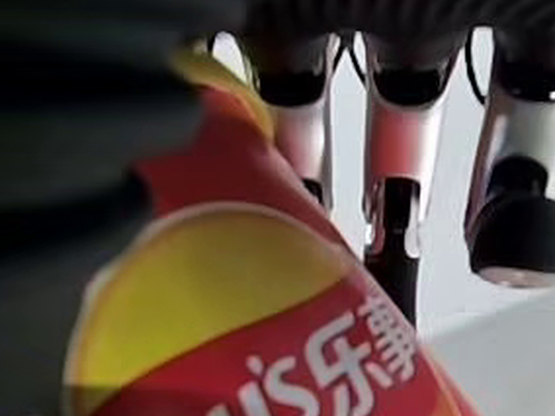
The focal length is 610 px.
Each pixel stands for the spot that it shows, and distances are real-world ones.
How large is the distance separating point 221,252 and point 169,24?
29 millimetres

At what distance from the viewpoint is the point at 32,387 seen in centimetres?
6.1

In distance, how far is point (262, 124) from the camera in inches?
4.11

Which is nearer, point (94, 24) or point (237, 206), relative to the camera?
point (94, 24)

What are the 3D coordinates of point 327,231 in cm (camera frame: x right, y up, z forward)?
(0.7, -0.3, 9.1)

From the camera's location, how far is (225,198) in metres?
0.084

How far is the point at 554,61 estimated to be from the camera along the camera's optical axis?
0.366 feet

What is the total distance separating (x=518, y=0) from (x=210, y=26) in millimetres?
48

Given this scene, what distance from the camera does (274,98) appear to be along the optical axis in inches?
5.77

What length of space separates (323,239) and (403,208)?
8.7 cm

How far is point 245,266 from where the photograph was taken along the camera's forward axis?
7.8cm

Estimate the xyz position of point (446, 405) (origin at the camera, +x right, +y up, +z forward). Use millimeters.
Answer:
(22, -26, 77)

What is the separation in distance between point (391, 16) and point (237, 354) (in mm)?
52

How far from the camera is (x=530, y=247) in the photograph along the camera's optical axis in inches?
4.98

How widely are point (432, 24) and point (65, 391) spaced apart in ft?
0.229

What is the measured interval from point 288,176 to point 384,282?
90 millimetres

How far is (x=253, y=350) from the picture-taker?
7.3 cm

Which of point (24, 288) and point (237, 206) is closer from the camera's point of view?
point (24, 288)

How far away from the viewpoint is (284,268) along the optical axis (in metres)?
0.079

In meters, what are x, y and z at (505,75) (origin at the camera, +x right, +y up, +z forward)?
(0.044, 0.025, 0.123)
